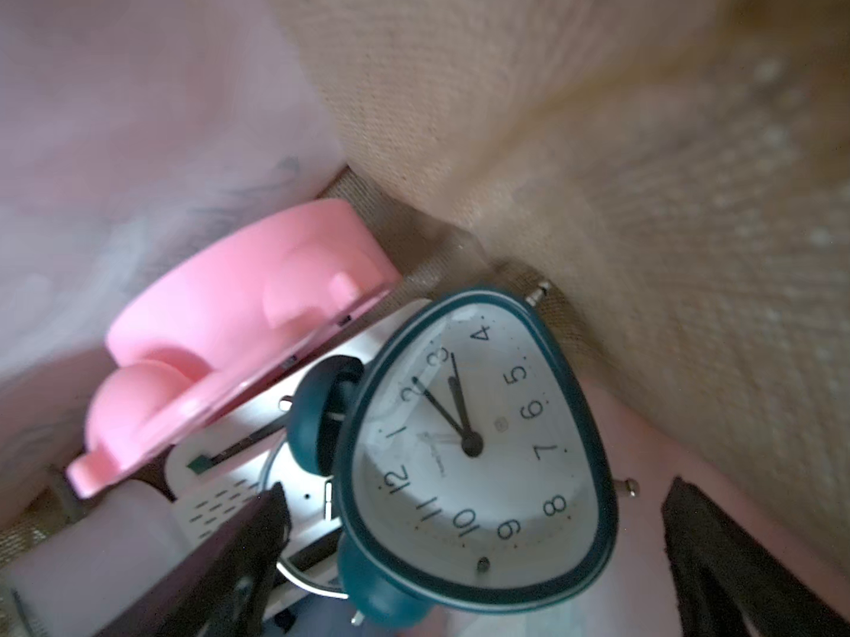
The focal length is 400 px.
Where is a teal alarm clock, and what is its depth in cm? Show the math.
Position in the image: (452, 436)
Endpoints: (337, 500), (593, 420)
Span in the image = sqrt((593 - 337)^2 + (500 - 420)^2) = 268 px
True span: about 7.3 cm
Distance from the camera = focal length * true span / span in the image = 400 * 7.3 / 268 = 10.9 cm
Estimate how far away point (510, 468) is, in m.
0.12
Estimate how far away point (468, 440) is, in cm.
11.7
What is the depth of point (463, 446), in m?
0.12
